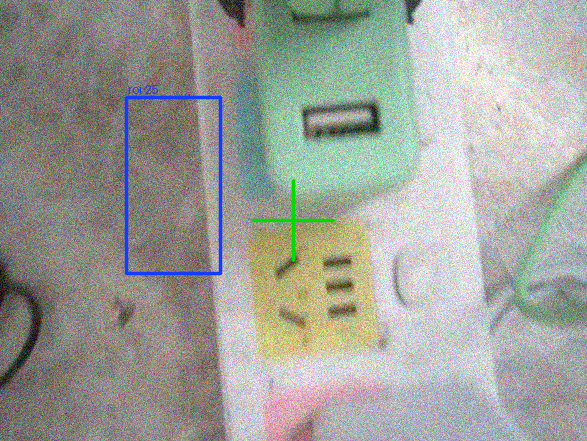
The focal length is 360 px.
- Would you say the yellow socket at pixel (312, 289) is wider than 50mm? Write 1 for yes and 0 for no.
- 0
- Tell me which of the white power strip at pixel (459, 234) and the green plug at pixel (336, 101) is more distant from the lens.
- the white power strip
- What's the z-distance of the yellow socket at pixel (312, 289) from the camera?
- 101mm
